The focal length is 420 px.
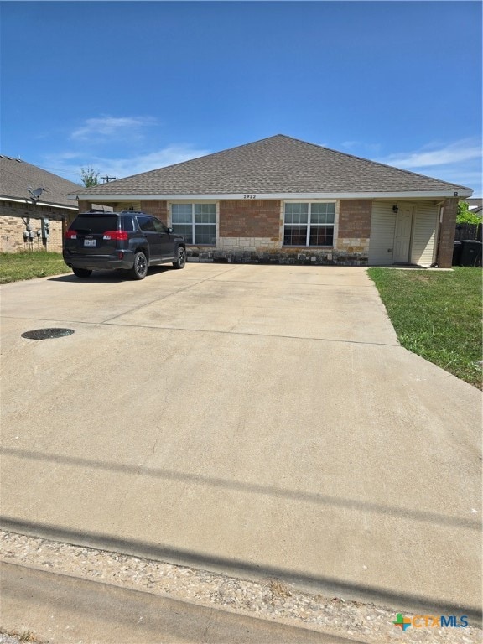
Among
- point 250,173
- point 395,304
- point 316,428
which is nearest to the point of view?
point 316,428

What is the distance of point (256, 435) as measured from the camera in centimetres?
363

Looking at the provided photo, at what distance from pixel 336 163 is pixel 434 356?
16.3 m

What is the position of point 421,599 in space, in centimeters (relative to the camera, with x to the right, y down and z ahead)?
(92, 142, 216)

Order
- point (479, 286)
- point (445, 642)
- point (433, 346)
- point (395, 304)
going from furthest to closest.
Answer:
point (479, 286) > point (395, 304) > point (433, 346) > point (445, 642)

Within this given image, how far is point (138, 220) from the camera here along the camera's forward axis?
11633mm

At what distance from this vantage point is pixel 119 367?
506cm

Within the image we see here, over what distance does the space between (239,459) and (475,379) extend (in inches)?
122

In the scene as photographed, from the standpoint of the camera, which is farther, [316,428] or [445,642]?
[316,428]

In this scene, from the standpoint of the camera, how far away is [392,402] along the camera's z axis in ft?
13.9

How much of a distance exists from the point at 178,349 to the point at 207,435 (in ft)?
7.38

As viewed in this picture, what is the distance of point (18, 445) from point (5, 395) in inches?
43.1

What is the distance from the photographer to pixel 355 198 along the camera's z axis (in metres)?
17.1

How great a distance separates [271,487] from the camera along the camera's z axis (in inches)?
117

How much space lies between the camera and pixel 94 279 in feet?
39.0

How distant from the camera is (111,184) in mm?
20281

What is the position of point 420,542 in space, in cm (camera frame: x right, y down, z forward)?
(106, 131, 249)

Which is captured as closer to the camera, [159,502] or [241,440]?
[159,502]

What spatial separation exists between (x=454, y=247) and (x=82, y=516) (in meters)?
19.2

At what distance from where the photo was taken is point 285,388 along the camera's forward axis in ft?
14.9

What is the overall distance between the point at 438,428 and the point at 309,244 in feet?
49.6

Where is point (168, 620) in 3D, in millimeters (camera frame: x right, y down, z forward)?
(-358, 1454, 2059)

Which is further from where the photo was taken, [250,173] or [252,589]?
[250,173]
